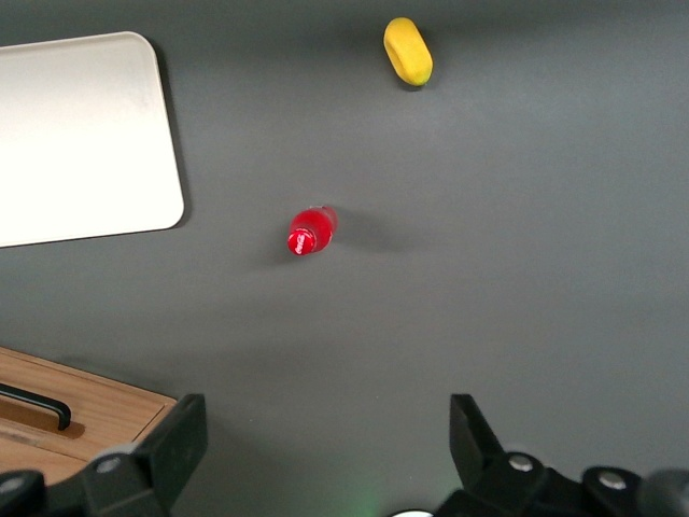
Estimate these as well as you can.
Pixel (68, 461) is 17.2 centimeters above the table.
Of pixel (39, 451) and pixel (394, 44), pixel (394, 44) is lower.
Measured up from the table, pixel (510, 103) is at 0.0 centimeters.
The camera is 61.1 centimeters above the table.
